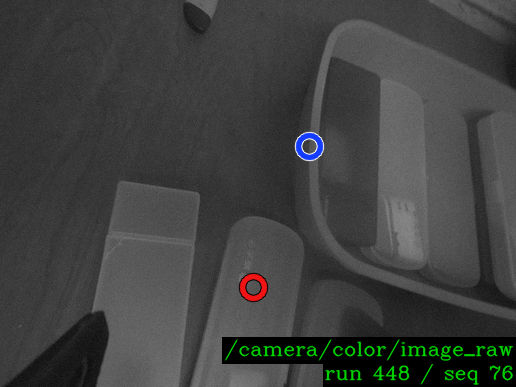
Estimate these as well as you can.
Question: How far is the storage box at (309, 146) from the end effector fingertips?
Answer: 16.6 cm

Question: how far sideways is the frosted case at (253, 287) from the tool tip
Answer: 2.4 cm to the right

